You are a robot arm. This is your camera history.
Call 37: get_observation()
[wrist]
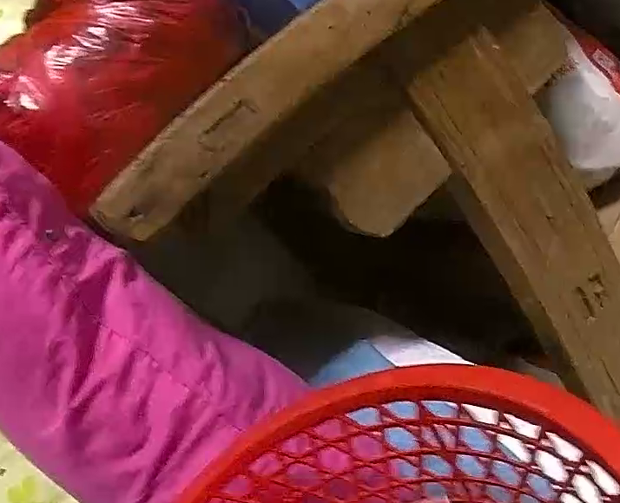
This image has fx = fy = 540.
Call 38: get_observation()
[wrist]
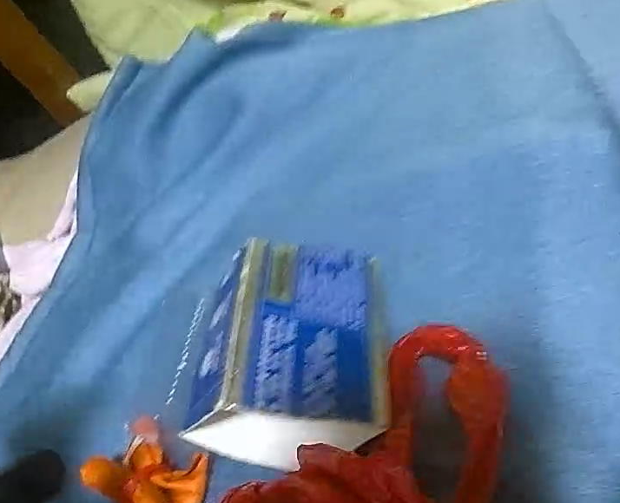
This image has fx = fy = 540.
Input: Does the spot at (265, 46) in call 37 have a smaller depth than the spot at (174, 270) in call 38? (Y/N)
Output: Y.
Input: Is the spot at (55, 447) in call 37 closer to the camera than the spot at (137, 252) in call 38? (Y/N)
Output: Y.
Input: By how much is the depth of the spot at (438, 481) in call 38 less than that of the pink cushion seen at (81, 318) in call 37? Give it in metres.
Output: 0.072 m.
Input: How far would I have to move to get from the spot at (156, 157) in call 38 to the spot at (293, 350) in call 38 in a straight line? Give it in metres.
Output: 0.374 m.
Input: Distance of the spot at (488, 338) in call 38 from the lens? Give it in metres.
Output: 0.191 m.
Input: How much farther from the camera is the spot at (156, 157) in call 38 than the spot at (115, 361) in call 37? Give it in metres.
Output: 0.268 m.
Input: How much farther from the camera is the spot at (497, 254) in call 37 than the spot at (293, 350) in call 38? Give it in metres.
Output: 0.231 m.
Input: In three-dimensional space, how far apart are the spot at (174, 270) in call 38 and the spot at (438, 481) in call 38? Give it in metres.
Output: 0.250 m.
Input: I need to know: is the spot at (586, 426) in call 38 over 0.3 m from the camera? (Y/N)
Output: N.
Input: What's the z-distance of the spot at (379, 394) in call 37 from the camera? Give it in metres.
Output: 0.190 m.
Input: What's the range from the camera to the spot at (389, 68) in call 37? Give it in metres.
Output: 0.346 m.
